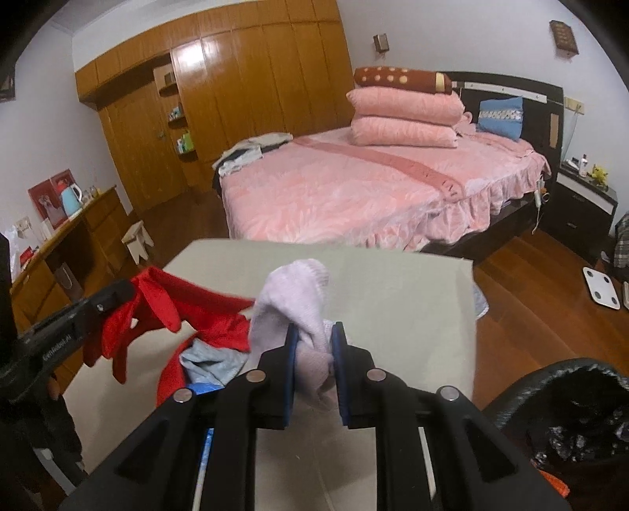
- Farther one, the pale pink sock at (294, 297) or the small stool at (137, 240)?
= small stool
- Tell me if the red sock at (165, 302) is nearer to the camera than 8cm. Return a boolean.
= false
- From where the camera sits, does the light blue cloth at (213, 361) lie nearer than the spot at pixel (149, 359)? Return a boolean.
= true
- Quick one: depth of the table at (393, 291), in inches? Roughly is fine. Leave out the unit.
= 12
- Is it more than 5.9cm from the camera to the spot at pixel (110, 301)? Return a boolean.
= true
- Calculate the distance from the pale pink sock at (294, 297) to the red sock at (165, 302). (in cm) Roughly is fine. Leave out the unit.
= 13
